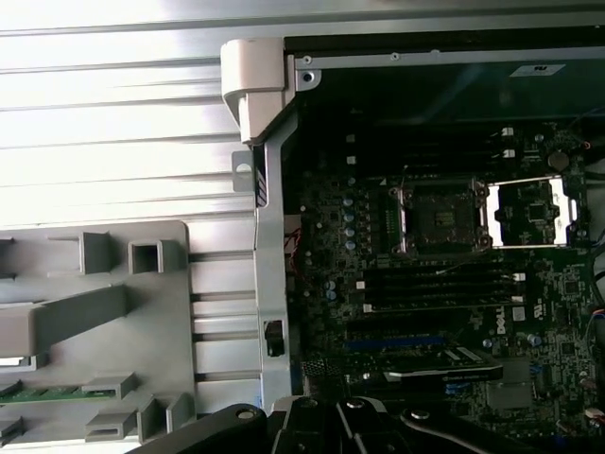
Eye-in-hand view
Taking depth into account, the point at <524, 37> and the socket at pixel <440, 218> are 17.6 cm apart.
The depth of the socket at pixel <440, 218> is 35.6 cm.
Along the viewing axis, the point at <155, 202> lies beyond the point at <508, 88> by 9.5 cm.
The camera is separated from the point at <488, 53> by 21.1 cm.
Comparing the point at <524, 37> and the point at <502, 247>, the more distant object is the point at <502, 247>.
